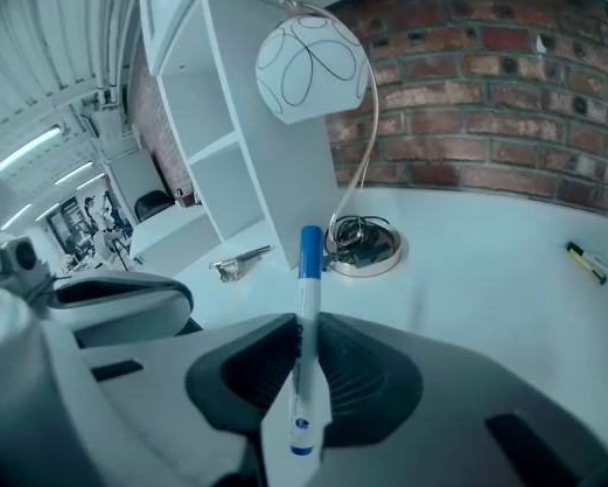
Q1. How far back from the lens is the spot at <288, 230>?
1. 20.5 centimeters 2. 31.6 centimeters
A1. 2

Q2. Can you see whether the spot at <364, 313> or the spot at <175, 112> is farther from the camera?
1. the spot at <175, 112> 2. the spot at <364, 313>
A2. 1

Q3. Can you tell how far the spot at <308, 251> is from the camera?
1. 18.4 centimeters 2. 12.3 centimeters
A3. 2

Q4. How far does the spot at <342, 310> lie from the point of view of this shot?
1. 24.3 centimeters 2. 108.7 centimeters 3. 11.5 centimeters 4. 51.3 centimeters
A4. 1

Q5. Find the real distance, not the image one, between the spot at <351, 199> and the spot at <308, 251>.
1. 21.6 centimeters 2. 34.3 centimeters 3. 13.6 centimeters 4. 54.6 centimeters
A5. 2

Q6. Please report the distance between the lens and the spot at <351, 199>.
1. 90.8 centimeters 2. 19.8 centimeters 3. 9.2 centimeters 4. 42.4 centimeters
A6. 4

